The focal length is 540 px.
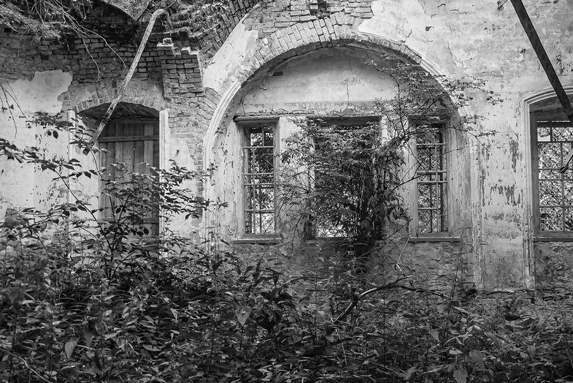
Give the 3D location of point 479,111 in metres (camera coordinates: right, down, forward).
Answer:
(2.79, -1.16, 7.72)

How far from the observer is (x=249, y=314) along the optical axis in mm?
2873

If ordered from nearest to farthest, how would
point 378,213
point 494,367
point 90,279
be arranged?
point 494,367, point 90,279, point 378,213

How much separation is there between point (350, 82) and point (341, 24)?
86 cm

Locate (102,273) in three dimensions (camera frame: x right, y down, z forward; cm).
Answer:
(-122, 54, 365)

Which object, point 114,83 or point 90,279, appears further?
point 114,83

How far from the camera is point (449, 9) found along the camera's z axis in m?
7.94

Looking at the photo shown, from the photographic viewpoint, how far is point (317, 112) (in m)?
8.19

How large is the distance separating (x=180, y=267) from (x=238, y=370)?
1.03 m

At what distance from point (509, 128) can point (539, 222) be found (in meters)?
1.51

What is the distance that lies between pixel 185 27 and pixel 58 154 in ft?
8.80

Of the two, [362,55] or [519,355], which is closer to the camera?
[519,355]

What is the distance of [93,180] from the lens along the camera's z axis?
28.8 ft

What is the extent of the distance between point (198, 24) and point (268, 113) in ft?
5.38

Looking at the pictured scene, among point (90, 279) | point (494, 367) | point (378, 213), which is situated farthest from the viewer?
point (378, 213)

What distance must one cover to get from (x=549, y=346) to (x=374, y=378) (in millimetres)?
1158

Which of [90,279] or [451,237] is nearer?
[90,279]

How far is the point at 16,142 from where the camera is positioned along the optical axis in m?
8.22

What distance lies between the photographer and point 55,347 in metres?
2.82

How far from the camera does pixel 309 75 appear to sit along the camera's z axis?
8315mm

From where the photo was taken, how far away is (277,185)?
7668 mm

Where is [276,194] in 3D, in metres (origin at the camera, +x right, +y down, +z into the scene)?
(-0.15, 0.05, 7.89)

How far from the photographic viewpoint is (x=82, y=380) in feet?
8.70
